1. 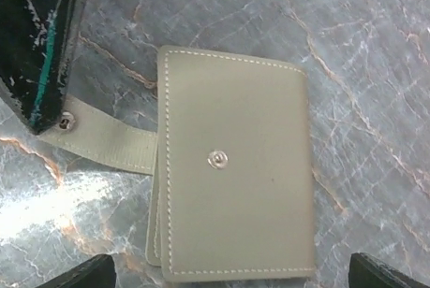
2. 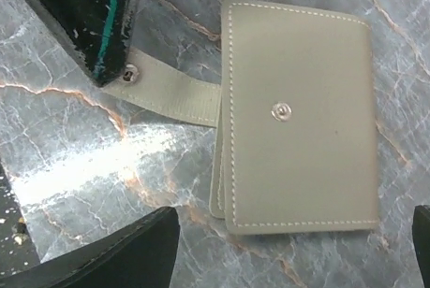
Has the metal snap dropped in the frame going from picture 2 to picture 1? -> yes
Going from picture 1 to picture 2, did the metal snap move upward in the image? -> yes
